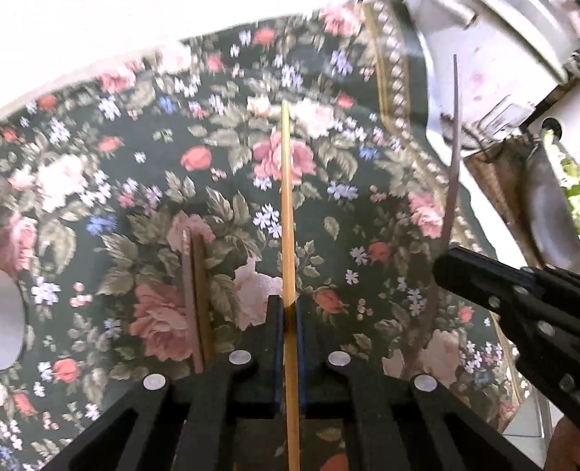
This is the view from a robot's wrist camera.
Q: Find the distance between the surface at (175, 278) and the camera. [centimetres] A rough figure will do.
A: approximately 18 centimetres
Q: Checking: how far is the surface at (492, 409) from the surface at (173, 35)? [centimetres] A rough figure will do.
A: approximately 54 centimetres
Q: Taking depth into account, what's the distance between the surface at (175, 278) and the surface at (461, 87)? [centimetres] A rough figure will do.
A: approximately 35 centimetres
